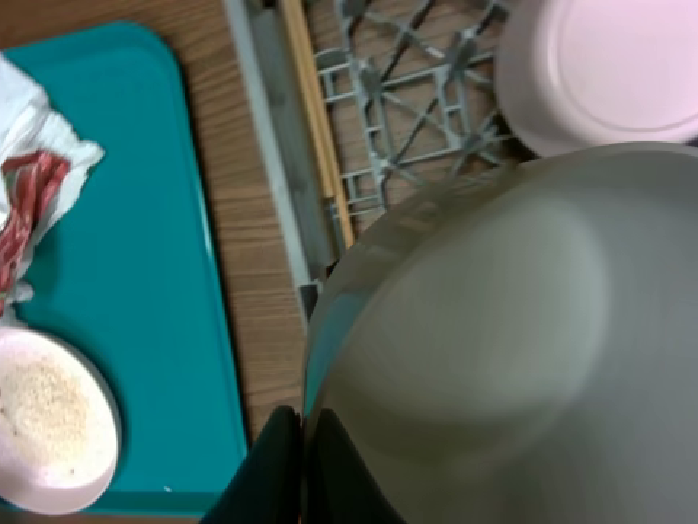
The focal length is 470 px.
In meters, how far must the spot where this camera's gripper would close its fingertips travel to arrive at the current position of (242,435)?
0.326

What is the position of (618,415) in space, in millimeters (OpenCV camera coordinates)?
(72, 41, 133)

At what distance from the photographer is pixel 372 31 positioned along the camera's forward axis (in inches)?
12.39

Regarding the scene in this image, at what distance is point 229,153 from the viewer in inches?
13.85

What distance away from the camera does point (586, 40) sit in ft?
0.745

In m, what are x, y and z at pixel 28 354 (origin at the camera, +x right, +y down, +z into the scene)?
(-0.294, 0.085, 0.404)

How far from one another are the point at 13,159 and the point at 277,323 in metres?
0.247

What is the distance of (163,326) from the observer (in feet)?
1.263

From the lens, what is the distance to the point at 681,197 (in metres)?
0.108

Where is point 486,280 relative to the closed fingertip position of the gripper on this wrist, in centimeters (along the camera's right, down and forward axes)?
(4.5, -3.0, 3.3)

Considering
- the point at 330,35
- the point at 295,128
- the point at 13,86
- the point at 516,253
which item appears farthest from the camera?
the point at 13,86

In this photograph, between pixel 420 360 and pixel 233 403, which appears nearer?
pixel 420 360

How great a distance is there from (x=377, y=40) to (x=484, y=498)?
0.279 m

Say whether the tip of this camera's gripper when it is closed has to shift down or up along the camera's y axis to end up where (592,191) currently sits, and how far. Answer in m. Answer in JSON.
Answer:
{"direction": "up", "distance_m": 0.051}

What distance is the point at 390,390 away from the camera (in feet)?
0.429

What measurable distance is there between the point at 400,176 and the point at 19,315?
360 millimetres

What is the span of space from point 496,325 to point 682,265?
0.044 metres

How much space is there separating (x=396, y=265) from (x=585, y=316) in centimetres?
7.5

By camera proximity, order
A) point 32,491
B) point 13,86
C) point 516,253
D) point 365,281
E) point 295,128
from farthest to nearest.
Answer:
1. point 32,491
2. point 13,86
3. point 295,128
4. point 516,253
5. point 365,281

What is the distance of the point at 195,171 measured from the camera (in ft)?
1.132

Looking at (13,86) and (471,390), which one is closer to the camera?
(471,390)

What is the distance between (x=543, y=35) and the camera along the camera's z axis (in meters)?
0.227

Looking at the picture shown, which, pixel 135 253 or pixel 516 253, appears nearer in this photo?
pixel 516 253

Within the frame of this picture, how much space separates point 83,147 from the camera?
357 mm

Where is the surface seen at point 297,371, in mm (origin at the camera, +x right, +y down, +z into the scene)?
(-42, 89, 380)

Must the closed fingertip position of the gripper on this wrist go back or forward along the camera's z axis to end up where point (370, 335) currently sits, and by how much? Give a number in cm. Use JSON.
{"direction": "forward", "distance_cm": 2.9}

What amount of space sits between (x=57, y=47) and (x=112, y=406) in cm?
30.0
